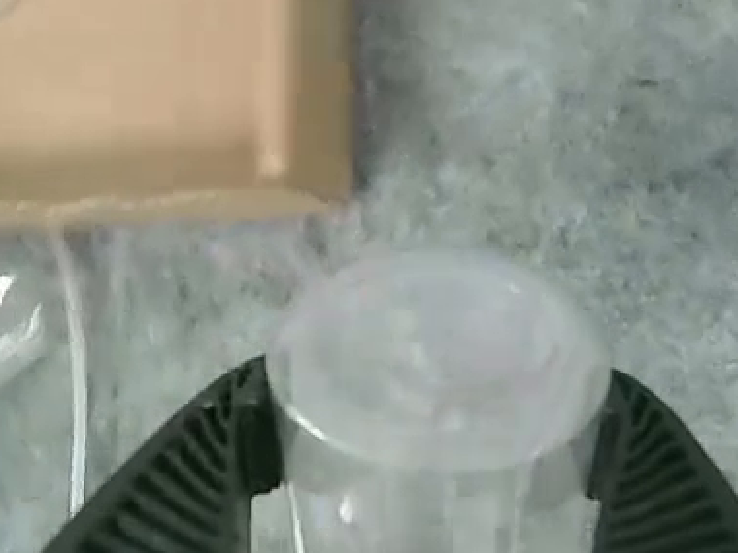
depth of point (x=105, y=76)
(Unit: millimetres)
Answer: 258 millimetres
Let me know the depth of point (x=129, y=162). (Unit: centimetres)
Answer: 25.5 centimetres
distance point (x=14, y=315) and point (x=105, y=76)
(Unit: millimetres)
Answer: 73 millimetres
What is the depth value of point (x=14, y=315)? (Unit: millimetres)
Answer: 260 millimetres
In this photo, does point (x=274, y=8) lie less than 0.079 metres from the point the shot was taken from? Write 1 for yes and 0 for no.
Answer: 0
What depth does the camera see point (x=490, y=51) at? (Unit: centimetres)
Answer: 22.9 centimetres
